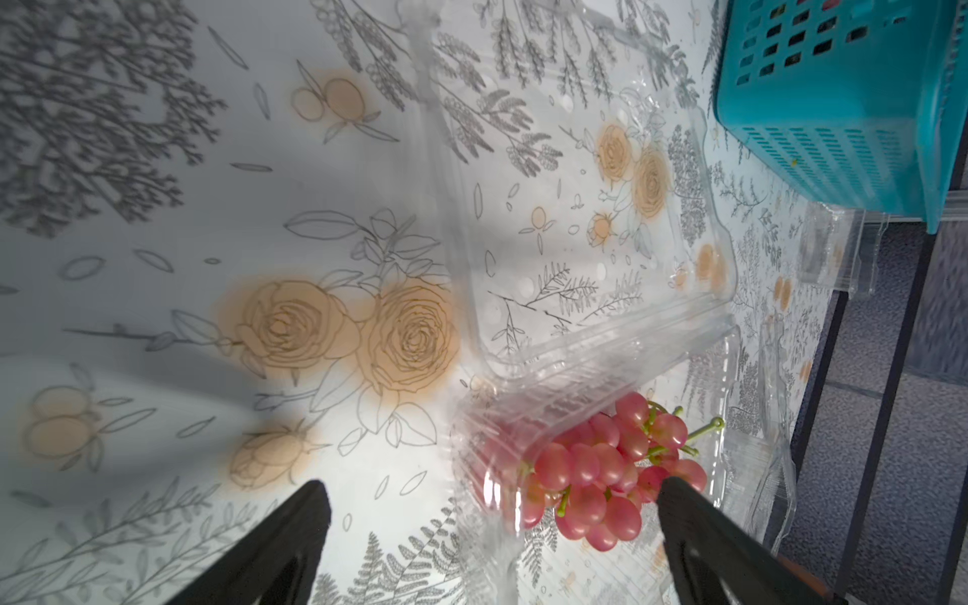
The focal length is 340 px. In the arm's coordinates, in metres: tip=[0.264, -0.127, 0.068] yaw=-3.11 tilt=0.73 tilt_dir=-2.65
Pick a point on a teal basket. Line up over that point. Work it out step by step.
Teal basket: at (842, 95)
Where the gripper would land: (408, 419)
Offset right in the image ≈ 0.217 m
Offset up in the image ≈ 0.135 m
Image right, in the arm's axes = (cos(yaw), sin(yaw)) = (cos(-3.11), sin(-3.11)) = (-1.000, -0.032)
Image up, in the arm's axes = (-sin(yaw), cos(yaw)) = (0.032, -1.000)
Move = offset right × image right + offset up × image up = 0.217 × (-1.000, -0.032) + 0.135 × (0.032, -1.000) = (-0.213, -0.142) m
Goal = tip + move = (0.264, -0.127) + (-0.213, -0.142) = (0.051, -0.269) m
Length of the move = √((-0.213)² + (-0.142)²) = 0.256 m
Lined up before moving (within 0.02 m)? 0.256 ≥ 0.02, so no
